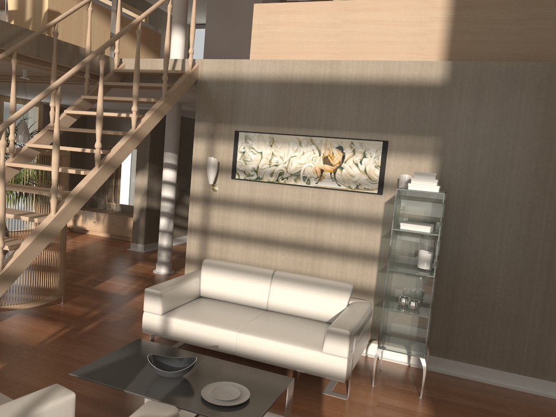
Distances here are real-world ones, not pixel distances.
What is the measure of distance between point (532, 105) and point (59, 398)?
3.89m

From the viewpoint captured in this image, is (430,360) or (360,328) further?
(430,360)

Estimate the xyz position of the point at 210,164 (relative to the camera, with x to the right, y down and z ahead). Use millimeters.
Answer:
(-672, -438, 4825)

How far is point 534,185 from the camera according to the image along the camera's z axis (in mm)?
3930

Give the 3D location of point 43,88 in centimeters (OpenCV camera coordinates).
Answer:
(-309, -158, 635)

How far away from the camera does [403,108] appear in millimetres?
4262

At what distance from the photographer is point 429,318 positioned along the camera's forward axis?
3.69m

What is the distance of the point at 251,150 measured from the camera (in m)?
4.81

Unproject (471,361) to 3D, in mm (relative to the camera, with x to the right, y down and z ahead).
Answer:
(1681, 1336, 4193)

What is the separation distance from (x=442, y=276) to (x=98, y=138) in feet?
10.2

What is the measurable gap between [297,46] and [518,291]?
302 centimetres

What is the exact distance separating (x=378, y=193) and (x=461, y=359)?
5.34ft

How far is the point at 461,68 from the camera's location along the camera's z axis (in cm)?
407

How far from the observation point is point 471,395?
3872mm

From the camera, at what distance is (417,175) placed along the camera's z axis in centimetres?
374

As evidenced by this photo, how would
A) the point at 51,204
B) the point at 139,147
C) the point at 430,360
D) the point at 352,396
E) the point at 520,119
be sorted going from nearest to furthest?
the point at 51,204
the point at 352,396
the point at 520,119
the point at 430,360
the point at 139,147

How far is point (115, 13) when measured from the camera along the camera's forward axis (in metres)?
5.28

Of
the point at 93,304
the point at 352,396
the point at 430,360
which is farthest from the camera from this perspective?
the point at 93,304

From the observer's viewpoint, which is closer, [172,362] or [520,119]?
[172,362]

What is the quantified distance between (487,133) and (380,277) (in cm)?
155

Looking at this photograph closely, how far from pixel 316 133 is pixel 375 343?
2.04 metres

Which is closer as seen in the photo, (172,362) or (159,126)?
(172,362)

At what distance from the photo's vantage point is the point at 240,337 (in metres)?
3.74
